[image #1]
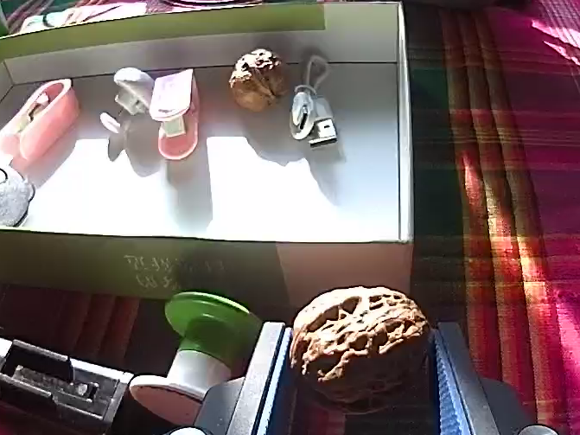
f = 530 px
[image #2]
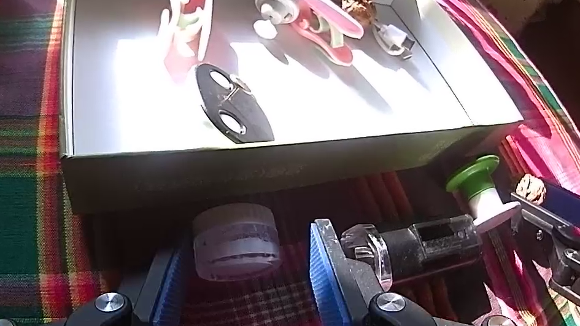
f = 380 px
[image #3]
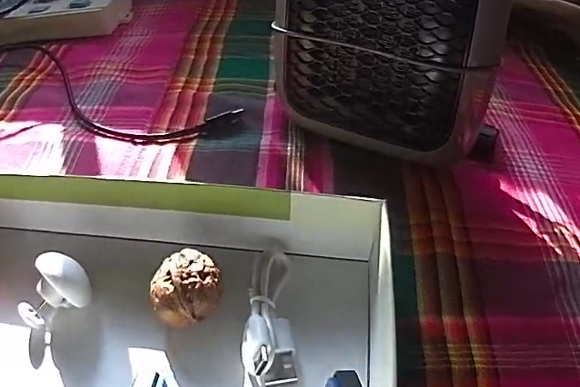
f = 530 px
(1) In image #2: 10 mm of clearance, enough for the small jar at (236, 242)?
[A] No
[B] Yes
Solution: [A]
